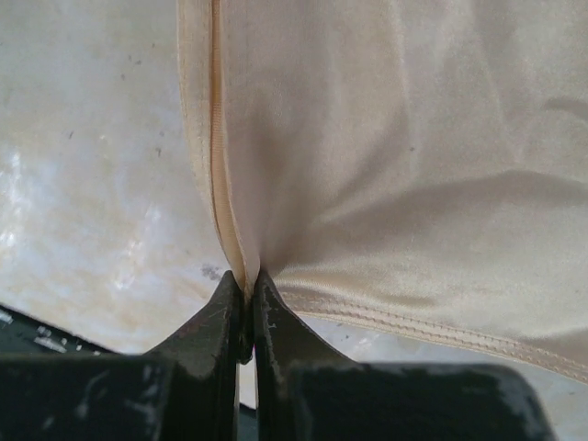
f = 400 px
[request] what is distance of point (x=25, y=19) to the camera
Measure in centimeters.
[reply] 10.8cm.
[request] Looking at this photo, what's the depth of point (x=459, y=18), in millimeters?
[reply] 106mm.
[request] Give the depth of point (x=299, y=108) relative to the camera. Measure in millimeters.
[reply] 120mm.
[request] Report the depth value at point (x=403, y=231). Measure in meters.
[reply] 0.143m.
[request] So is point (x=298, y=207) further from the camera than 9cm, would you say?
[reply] Yes.
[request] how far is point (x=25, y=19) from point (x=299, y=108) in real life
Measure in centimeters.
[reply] 8.4cm.
